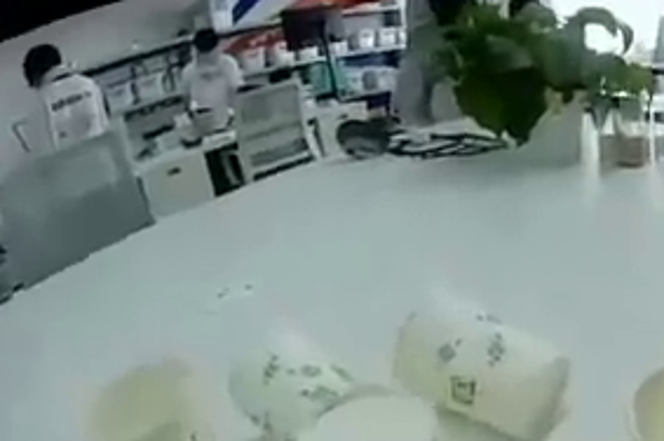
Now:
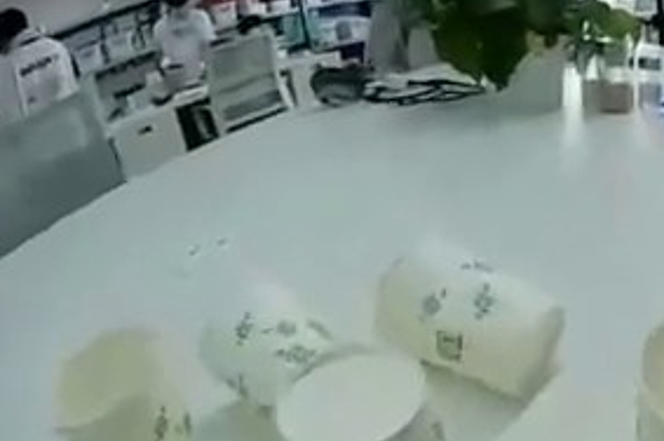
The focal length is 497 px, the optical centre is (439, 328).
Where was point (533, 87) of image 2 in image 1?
[553, 142]
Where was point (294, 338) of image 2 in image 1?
[317, 380]
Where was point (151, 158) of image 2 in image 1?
[179, 199]
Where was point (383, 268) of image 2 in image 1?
[403, 318]
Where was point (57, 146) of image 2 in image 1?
[87, 182]
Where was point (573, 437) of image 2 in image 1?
out of view
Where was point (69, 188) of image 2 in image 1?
[98, 225]
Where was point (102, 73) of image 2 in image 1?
[131, 113]
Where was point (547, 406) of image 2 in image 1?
out of view
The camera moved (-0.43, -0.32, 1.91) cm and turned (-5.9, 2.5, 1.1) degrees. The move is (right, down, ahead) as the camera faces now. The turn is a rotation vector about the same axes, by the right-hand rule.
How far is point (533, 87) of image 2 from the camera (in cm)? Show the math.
Same point in image 1: (553, 142)
Lens distortion: too large to triangulate
Depth by eye ≈ 76.5 cm
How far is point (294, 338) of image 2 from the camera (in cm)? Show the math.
Same point in image 1: (317, 380)
Lens distortion: small
With the camera's turn undone = (317, 380) rotated by (5.9, -2.5, -1.1) degrees = (295, 331)
Shift in y = 331 - 338 = -7 px, too small to triangulate
Depth by eye ≈ 23.4 cm
